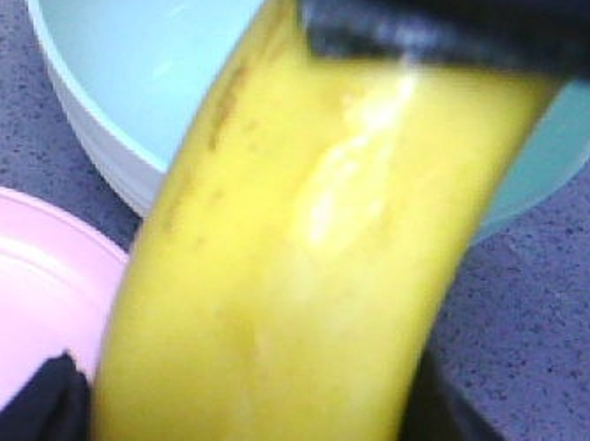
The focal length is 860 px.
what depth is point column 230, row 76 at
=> I'd estimate 107 millimetres.
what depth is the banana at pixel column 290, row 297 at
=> I'd estimate 97 millimetres.
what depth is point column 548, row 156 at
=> I'd estimate 288 millimetres.
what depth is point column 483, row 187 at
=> I'd estimate 105 millimetres.
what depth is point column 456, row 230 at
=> I'd estimate 104 millimetres.
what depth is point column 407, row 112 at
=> I'd estimate 98 millimetres.
